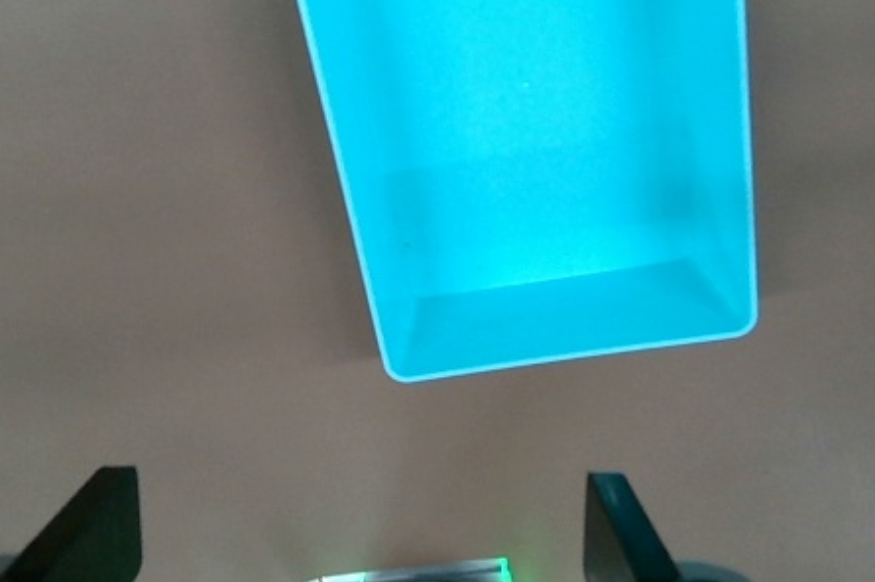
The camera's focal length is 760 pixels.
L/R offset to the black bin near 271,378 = not in view
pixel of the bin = 524,89
